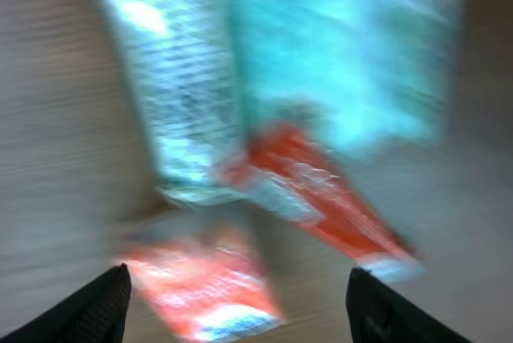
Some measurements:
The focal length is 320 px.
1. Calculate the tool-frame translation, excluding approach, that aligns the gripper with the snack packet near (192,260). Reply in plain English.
It's 0.024 m to the left and 0.042 m down in the gripper's frame.
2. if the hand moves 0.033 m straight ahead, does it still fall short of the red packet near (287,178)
yes
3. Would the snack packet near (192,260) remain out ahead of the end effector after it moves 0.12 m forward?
no
